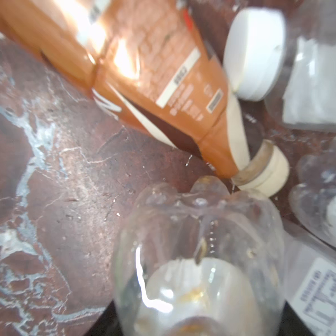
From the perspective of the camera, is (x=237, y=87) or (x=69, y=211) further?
(x=69, y=211)

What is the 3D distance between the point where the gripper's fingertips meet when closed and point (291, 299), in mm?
59

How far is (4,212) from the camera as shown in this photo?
13.0 centimetres

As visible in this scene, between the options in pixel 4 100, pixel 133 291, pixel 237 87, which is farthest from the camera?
pixel 4 100

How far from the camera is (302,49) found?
83 mm

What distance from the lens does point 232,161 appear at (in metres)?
0.093

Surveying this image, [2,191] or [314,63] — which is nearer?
[314,63]

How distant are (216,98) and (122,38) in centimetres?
4.1

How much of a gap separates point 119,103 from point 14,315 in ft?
0.487

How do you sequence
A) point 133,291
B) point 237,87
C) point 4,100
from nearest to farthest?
point 133,291 < point 237,87 < point 4,100

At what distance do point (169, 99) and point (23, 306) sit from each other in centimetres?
15.5

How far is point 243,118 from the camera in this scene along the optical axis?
91mm

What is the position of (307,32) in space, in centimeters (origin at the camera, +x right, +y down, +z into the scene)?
(6.8, -6.2, 8.3)

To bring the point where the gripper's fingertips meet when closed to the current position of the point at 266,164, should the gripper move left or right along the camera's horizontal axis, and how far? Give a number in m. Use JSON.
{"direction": "right", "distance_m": 0.040}

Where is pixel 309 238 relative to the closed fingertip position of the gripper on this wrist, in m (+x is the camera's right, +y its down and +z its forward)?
(0.069, -0.012, 0.006)

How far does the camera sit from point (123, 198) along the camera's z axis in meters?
0.130

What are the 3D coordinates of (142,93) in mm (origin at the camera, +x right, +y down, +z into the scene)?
(-9, -26, 74)

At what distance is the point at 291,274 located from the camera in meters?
0.095

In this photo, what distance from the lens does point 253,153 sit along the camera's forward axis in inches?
3.62

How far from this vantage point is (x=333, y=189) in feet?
0.290

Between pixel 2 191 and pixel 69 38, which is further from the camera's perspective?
pixel 2 191

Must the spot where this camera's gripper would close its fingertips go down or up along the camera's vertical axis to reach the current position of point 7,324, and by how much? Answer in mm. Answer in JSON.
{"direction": "down", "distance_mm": 43}

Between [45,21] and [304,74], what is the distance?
10.9cm

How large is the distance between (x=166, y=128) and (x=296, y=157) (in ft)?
0.351

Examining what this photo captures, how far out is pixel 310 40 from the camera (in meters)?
0.081

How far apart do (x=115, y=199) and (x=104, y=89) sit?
0.072 m

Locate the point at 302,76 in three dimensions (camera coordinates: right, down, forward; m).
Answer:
(0.068, -0.043, 0.086)
